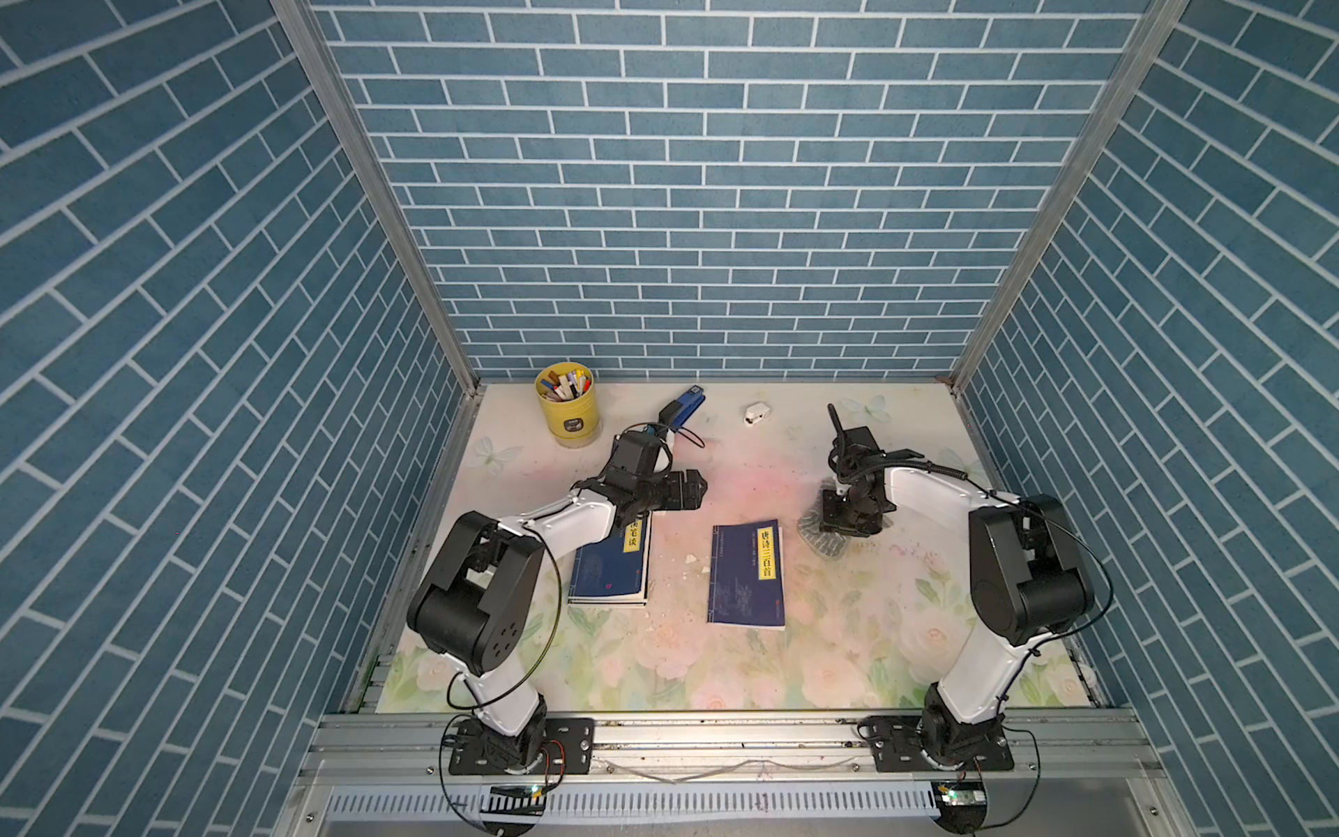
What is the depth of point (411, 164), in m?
0.878
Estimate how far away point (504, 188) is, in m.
0.913
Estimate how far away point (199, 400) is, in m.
0.580
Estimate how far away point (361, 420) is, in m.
0.867
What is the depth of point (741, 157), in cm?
87.2
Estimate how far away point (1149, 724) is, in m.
0.762
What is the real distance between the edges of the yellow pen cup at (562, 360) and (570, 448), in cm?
18.3
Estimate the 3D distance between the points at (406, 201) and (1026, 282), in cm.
119.7
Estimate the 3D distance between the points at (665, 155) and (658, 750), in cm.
94.5
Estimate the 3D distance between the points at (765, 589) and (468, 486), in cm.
63.2
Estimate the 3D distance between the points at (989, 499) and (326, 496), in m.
0.910
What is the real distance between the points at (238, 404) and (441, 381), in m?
0.529
